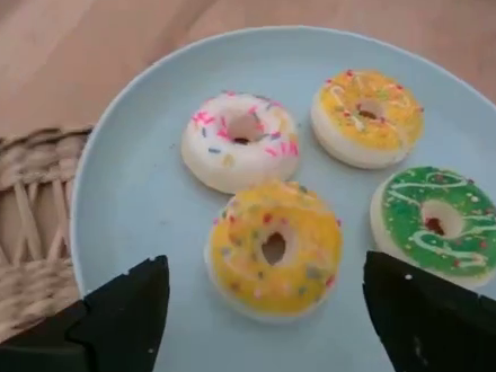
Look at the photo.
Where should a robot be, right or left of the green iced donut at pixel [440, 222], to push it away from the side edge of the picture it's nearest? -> right
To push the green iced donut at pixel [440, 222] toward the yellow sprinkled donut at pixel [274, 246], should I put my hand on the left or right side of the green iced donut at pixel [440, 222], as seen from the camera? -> right
